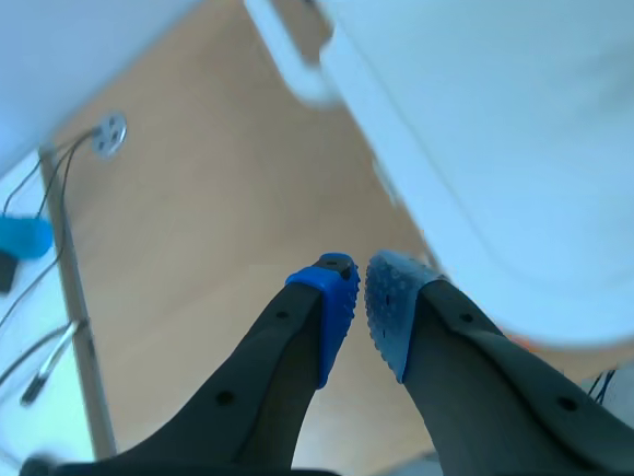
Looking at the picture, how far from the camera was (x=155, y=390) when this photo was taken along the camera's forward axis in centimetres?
51.7

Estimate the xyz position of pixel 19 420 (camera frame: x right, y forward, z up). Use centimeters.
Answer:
(-41.3, 58.4, -25.3)

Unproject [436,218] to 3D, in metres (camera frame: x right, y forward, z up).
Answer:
(0.058, 0.209, 0.010)

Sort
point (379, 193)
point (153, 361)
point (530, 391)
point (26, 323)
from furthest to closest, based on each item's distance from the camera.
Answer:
point (26, 323) → point (153, 361) → point (379, 193) → point (530, 391)

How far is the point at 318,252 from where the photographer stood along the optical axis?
0.478 metres

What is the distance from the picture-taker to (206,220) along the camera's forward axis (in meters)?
0.555

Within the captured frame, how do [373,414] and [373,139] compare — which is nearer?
[373,139]

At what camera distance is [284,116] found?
21.51 inches

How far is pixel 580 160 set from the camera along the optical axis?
194 mm

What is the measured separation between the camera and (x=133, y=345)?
1.805 ft

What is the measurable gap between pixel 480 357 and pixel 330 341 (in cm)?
4.4

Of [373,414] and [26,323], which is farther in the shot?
[26,323]

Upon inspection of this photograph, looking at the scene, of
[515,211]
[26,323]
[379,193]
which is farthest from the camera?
[26,323]

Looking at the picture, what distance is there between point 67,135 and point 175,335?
42.7 centimetres

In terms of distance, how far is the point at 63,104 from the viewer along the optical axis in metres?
0.722

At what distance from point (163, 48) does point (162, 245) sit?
322mm

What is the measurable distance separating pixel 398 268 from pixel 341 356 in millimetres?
343

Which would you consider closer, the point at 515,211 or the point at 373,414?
the point at 515,211

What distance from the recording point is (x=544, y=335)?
179 mm

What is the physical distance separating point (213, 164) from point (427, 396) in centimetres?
52.1

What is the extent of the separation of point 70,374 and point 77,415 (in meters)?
0.055

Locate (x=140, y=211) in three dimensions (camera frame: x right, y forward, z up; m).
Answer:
(-0.248, 0.608, 0.037)

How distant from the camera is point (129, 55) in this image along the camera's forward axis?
2.304ft
